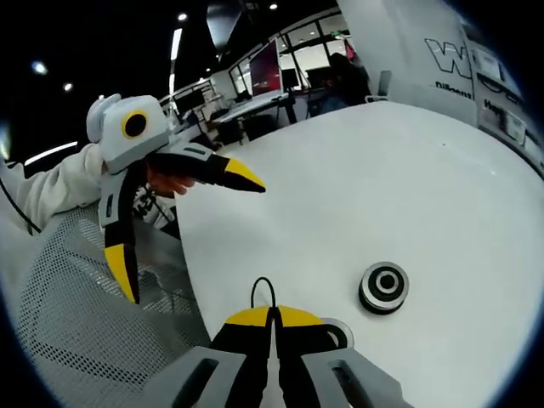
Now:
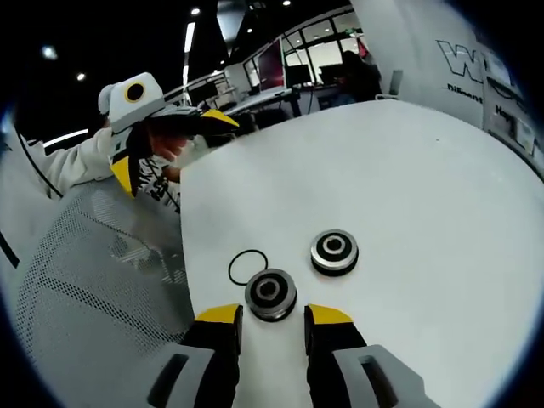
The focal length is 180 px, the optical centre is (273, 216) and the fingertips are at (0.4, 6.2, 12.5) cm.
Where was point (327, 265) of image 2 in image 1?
[380, 305]
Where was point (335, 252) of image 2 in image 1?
[389, 291]
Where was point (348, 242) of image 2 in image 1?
[401, 278]
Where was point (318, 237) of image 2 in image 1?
[368, 273]
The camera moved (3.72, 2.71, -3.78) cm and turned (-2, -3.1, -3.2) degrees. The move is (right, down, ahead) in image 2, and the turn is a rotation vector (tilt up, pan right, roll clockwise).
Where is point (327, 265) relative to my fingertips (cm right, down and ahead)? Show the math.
Same point in image 1: (380, 305)
Lens distortion: too large to triangulate
Estimated depth: about 13.8 cm
Right of the camera: about 4.4 cm
Down from the camera: about 4.0 cm
Offset = (right, down, depth) - fingertips = (4.4, 4.0, 13.8) - (0.4, 6.2, 12.5) = (4.0, -2.2, 1.3) cm
If I closed now, would that point be between the fingertips? no
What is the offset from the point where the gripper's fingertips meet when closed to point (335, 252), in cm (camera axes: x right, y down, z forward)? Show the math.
Same point in image 1: (389, 291)
Lens distortion: too large to triangulate
Estimated depth: about 14.0 cm
Right of the camera: about 5.0 cm
Down from the camera: about 3.0 cm
Offset = (right, down, depth) - fingertips = (5.0, 3.0, 14.0) - (0.4, 6.2, 12.5) = (4.6, -3.2, 1.5) cm
If I closed now, would that point be between the fingertips? no
